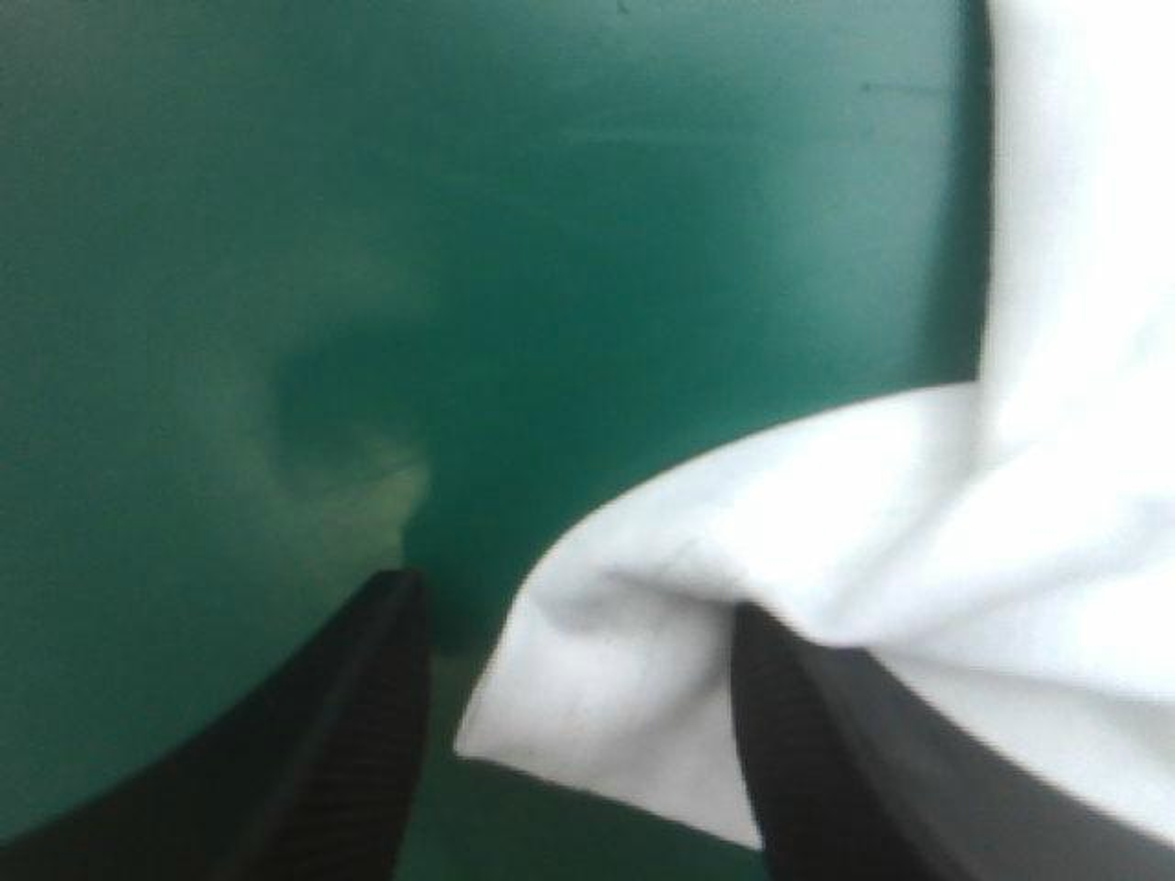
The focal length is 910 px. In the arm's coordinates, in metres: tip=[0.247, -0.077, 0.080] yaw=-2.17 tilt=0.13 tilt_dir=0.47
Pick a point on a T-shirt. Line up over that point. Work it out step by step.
T-shirt: at (643, 670)
Going straight down, the gripper lands at: (592, 626)
Gap right in the image ≈ 0.007 m
Gap up in the image ≈ -0.006 m
Image right, in the arm's axes = (cos(yaw), sin(yaw)) = (cos(-2.17), sin(-2.17)) = (-0.564, -0.826)
Image up, in the arm's axes = (-sin(yaw), cos(yaw)) = (0.826, -0.564)
Move = gap right × image right + gap up × image up = 0.007 × (-0.564, -0.826) + (-0.006) × (0.826, -0.564) = (-0.009, -0.002) m
New position = tip + move = (0.247, -0.077) + (-0.009, -0.002) = (0.238, -0.079) m
Length of the move = √((-0.009)² + (-0.002)²) = 0.009 m
Lined up to begin with (within 0.02 m)? 0.009 < 0.02, so yes
